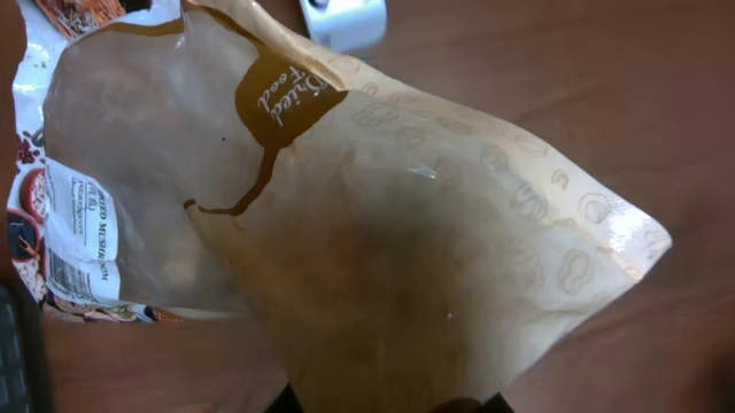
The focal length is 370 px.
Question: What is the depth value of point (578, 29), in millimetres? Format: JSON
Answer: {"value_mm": 469}

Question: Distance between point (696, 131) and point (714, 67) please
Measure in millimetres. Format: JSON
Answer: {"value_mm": 88}

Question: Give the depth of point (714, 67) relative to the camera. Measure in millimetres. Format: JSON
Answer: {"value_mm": 473}

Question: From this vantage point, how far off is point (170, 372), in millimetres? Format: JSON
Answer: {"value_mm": 429}

